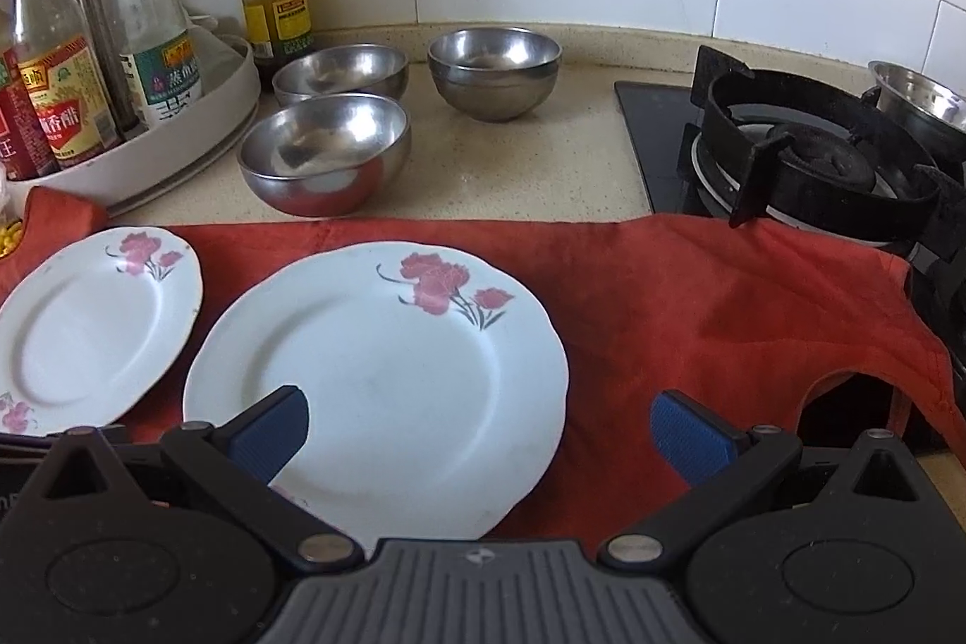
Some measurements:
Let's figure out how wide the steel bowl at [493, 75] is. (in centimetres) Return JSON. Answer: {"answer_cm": 9.9}
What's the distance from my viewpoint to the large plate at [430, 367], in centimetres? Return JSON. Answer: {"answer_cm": 23.8}
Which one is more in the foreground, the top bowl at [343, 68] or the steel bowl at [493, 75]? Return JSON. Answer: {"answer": "steel bowl"}
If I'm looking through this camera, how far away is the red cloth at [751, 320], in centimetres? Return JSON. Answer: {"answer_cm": 23.4}
